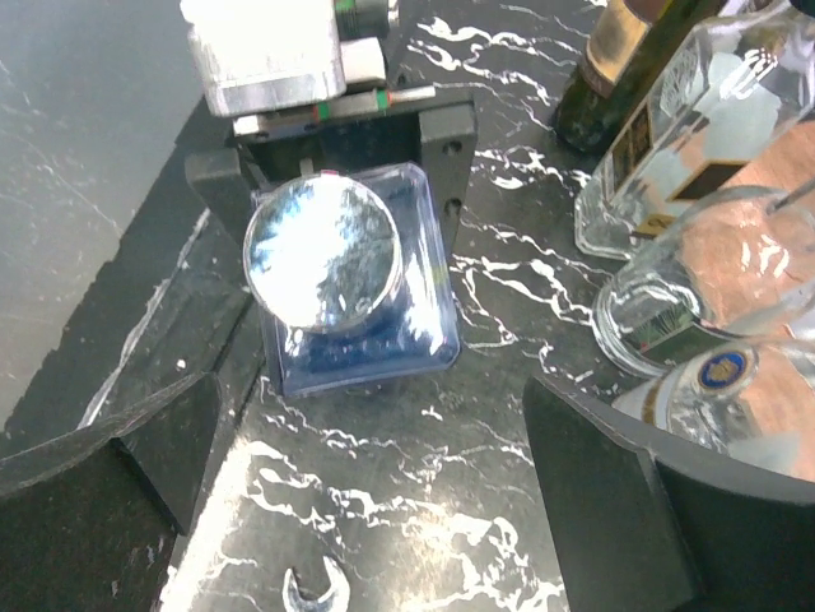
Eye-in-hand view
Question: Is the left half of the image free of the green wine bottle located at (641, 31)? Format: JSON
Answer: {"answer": "yes"}

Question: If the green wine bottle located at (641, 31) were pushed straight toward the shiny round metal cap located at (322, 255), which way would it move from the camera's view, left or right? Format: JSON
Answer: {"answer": "left"}

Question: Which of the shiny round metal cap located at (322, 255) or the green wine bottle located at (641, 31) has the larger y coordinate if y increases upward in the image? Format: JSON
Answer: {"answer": "the green wine bottle"}

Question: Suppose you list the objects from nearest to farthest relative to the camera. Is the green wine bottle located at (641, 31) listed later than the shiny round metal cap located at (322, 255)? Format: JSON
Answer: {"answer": "yes"}

